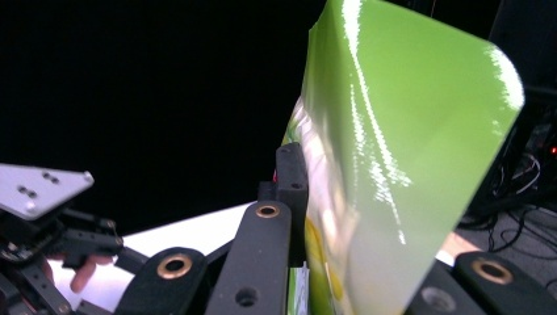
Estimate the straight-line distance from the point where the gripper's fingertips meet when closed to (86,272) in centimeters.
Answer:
28.5

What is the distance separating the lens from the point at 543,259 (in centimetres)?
123.3

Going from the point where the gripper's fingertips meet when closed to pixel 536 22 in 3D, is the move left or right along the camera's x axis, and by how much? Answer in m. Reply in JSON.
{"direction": "right", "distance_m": 0.950}

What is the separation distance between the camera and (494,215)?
142.9 centimetres

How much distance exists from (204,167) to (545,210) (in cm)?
179.5

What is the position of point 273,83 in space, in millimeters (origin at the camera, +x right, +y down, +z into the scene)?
(-16, -283, 1096)

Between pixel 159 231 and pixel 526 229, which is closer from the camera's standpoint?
pixel 159 231

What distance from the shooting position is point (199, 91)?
98.6 centimetres

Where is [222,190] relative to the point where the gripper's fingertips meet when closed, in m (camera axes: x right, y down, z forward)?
(-0.236, 0.132, 1.060)

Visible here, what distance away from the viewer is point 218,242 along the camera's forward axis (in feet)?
1.332

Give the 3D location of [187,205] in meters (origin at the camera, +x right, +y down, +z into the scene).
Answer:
(-0.360, 0.192, 1.131)

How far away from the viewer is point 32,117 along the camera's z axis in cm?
81.1

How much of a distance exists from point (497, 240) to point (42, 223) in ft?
5.468

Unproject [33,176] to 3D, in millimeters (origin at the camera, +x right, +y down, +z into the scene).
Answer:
(-192, 15, 222)

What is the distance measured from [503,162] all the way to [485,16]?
0.677m

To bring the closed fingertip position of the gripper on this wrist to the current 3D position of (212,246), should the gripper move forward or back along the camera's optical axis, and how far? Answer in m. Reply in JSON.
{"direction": "forward", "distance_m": 0.287}

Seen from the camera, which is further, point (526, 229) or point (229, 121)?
point (526, 229)

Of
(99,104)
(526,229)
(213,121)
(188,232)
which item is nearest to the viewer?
(188,232)

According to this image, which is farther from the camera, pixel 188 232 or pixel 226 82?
pixel 226 82

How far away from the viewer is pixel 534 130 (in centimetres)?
132.8

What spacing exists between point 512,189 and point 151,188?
172.6 cm

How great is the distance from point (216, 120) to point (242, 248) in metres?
1.028

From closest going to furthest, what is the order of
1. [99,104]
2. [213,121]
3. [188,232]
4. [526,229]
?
1. [188,232]
2. [99,104]
3. [213,121]
4. [526,229]

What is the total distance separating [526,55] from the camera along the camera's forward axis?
1.100 metres

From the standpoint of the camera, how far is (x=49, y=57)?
771 millimetres

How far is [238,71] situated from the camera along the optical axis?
1021 mm

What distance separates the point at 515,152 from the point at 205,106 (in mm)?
1408
